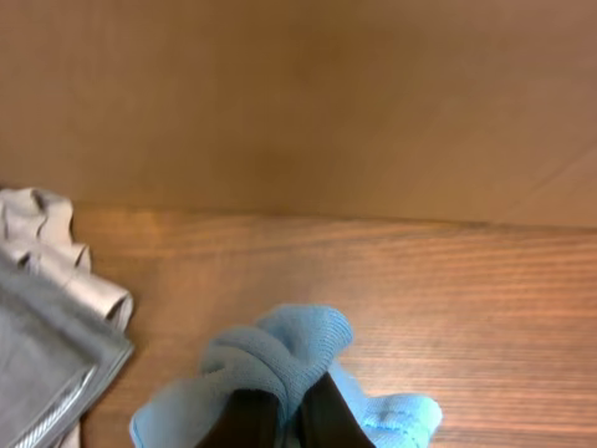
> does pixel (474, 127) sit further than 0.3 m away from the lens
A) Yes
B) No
B
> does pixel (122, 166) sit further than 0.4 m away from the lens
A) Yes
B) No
B
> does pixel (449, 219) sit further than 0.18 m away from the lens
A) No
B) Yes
B
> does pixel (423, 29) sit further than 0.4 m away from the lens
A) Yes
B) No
B
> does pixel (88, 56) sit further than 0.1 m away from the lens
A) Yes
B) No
A
